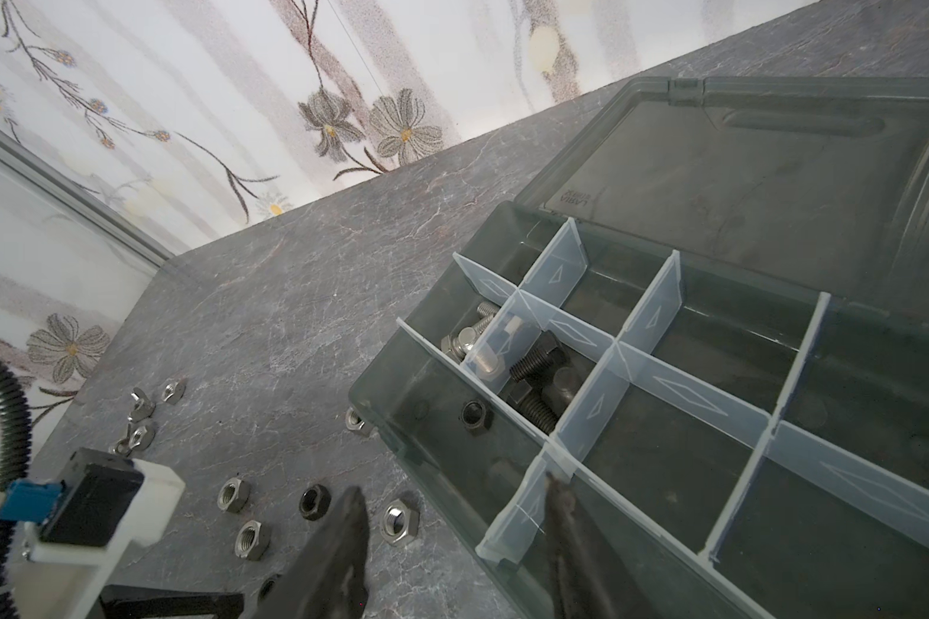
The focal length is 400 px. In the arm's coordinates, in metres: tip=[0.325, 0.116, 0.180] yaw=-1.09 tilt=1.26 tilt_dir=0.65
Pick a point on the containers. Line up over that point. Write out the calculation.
Containers: at (424, 430)
Where the gripper would land: (602, 594)
Offset right in the image ≈ -0.105 m
Offset up in the image ≈ 0.101 m
Image right, in the arm's axes = (cos(yaw), sin(yaw)) = (cos(-1.09), sin(-1.09)) = (0.462, -0.887)
Image up, in the arm's axes = (-sin(yaw), cos(yaw)) = (0.887, 0.462)
Move = offset right * image right + offset up * image up = -0.105 * (0.462, -0.887) + 0.101 * (0.887, 0.462) = (0.041, 0.140) m
New position = tip + move = (0.325, 0.116) + (0.041, 0.140) = (0.366, 0.256) m
Distance to move = sqrt(0.041^2 + 0.140^2) = 0.146 m
Lined up before moving (within 0.02 m)? 0.146 >= 0.02, so no
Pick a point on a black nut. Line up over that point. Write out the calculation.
Black nut: at (476, 417)
Where the gripper would land: (602, 594)
Offset right in the image ≈ -0.060 m
Offset up in the image ≈ 0.099 m
Image right, in the arm's axes = (cos(yaw), sin(yaw)) = (cos(-1.09), sin(-1.09)) = (0.462, -0.887)
Image up, in the arm's axes = (-sin(yaw), cos(yaw)) = (0.887, 0.462)
Move = offset right * image right + offset up * image up = -0.060 * (0.462, -0.887) + 0.099 * (0.887, 0.462) = (0.060, 0.099) m
New position = tip + move = (0.325, 0.116) + (0.060, 0.099) = (0.385, 0.215) m
Distance to move = sqrt(0.060^2 + 0.099^2) = 0.116 m
Lined up before moving (within 0.02 m)? 0.116 >= 0.02, so no
